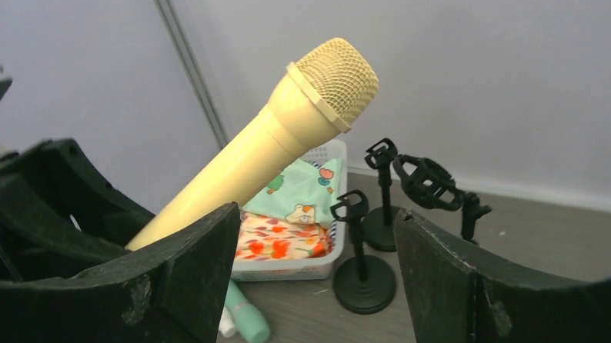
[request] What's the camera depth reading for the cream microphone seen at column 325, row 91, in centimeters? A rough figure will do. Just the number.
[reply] 17
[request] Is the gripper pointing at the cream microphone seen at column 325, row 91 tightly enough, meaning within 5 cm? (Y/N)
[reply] Y.
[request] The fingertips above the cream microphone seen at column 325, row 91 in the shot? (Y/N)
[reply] N.
